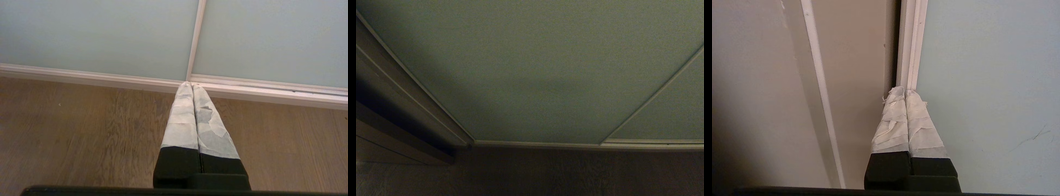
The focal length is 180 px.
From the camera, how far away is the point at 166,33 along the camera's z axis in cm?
50.1

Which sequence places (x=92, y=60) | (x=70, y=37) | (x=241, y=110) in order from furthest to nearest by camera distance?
(x=241, y=110)
(x=92, y=60)
(x=70, y=37)

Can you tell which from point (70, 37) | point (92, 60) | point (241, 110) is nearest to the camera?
point (70, 37)

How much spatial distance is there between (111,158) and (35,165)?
0.27 meters

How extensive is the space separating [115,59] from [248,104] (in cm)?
58.5

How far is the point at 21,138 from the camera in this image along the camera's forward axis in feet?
2.18

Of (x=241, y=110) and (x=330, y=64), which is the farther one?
(x=241, y=110)

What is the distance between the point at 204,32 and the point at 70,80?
614 mm

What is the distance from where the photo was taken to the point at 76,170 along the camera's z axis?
2.054 feet

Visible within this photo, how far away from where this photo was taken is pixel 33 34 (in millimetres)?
541

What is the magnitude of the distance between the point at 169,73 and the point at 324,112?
2.383 feet

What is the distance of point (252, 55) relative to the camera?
547 millimetres

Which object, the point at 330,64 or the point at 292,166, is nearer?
the point at 330,64

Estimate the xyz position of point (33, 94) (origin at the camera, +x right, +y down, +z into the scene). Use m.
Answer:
(-0.602, -0.016, 0.743)

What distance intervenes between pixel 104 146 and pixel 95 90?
25.2 centimetres

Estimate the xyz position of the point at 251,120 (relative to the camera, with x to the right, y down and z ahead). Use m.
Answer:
(0.329, 0.091, 0.746)

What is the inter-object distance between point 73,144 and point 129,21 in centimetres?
50.4

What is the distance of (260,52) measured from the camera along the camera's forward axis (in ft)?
1.74

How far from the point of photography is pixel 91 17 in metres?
0.47

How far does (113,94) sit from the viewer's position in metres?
0.76

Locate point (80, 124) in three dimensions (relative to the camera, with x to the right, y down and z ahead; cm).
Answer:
(-37.5, 10.4, 69.8)

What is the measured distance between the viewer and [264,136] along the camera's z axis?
0.72 m

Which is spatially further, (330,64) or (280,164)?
(280,164)
